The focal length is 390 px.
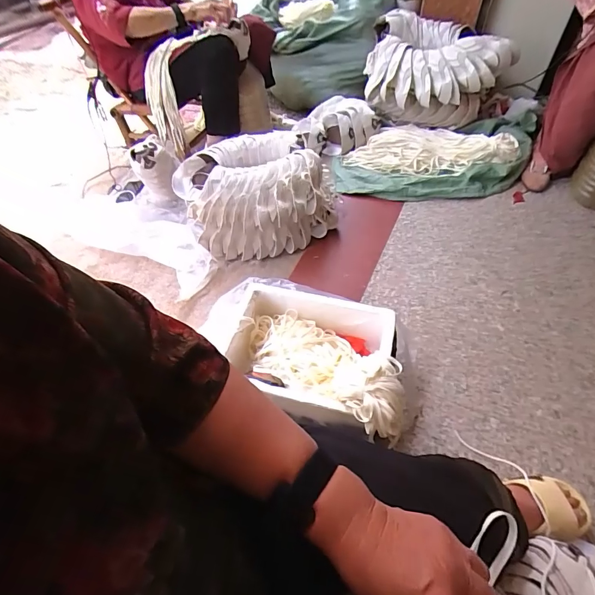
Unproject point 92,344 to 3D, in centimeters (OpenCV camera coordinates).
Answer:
(-11.2, 2.6, 21.6)

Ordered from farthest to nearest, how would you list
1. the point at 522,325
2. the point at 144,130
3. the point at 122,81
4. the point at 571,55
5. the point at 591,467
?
the point at 144,130, the point at 122,81, the point at 571,55, the point at 522,325, the point at 591,467

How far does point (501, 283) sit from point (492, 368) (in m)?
0.276

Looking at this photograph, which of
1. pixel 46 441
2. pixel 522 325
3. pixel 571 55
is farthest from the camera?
pixel 571 55

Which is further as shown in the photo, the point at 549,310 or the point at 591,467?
the point at 549,310

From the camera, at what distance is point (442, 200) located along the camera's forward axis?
128.4cm

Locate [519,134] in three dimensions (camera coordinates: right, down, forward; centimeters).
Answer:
(77.1, -56.7, 136.5)

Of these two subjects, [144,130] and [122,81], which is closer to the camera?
[122,81]

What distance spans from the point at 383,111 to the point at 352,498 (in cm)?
151.2

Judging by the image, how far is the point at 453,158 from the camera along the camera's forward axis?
1339mm

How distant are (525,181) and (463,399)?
822 mm

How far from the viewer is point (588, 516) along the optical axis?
704mm

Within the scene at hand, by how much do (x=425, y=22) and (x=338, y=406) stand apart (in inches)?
55.52

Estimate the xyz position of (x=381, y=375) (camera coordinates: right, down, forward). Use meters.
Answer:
(0.153, 0.142, 0.715)

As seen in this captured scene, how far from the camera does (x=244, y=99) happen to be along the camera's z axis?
4.725ft

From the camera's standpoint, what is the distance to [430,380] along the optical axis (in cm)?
91.3

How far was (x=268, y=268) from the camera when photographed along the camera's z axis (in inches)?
47.46

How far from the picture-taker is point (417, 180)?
1.331 m

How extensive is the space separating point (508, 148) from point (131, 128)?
1461 millimetres

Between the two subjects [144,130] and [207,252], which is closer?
[207,252]

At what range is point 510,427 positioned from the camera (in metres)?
0.842

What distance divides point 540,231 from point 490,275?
253 millimetres

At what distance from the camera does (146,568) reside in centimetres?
20.9
